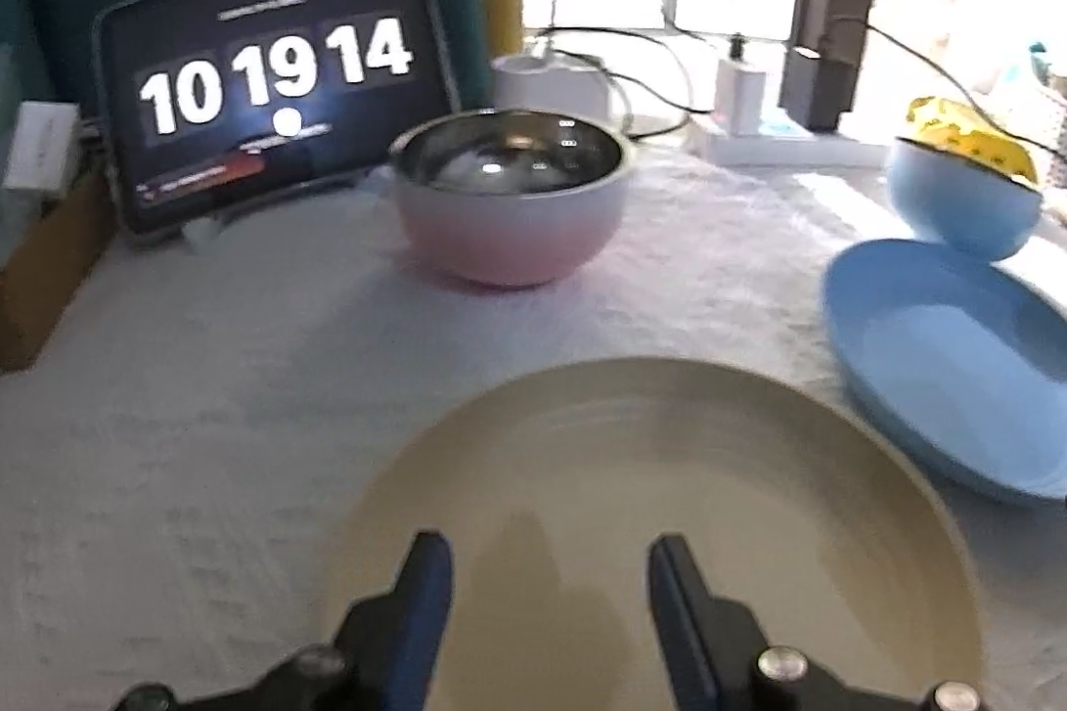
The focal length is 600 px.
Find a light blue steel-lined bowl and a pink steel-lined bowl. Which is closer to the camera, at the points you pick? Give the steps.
Light blue steel-lined bowl: at (964, 198), depth ≈ 27.8 cm
Pink steel-lined bowl: at (511, 201), depth ≈ 23.8 cm
Compare the depths: 23.8 < 27.8
Closer: pink steel-lined bowl
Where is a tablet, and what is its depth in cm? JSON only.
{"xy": [274, 81], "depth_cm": 33.3}
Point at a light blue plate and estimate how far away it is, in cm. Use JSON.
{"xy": [969, 357], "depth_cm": 26.9}
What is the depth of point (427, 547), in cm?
11.0
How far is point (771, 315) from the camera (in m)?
0.291
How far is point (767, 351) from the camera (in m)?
0.272
